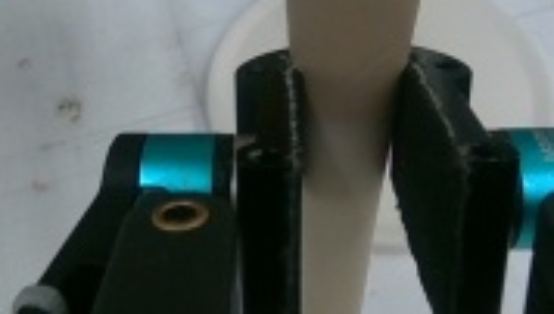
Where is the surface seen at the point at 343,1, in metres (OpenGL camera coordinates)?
(0.008, 0.018, -0.078)

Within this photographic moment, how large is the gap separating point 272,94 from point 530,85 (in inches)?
13.95

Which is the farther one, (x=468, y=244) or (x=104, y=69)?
(x=104, y=69)

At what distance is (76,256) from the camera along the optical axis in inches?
2.87

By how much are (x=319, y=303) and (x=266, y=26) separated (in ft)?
1.00

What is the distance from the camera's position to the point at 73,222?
37.8cm

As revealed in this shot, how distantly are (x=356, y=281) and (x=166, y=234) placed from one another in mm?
96

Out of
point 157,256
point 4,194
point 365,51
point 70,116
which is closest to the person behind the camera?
point 157,256

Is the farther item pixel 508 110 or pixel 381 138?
pixel 508 110

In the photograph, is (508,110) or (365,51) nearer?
(365,51)

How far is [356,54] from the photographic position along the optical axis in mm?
85

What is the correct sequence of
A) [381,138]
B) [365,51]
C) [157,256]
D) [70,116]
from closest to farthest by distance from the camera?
1. [157,256]
2. [365,51]
3. [381,138]
4. [70,116]

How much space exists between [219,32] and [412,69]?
14.53 inches

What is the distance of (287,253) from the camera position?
3.18 inches

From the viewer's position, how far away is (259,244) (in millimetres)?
80

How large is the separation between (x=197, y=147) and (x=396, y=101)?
30 mm

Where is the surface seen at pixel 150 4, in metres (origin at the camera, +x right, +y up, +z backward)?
(-0.088, 0.107, -0.464)

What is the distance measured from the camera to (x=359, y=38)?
8.3cm

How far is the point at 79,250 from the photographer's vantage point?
0.07 meters

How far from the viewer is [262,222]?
79mm

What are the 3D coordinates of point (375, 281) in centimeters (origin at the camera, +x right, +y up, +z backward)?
(5.0, -6.3, -35.7)

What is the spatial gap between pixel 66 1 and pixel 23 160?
131 millimetres

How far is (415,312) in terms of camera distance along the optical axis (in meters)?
0.35
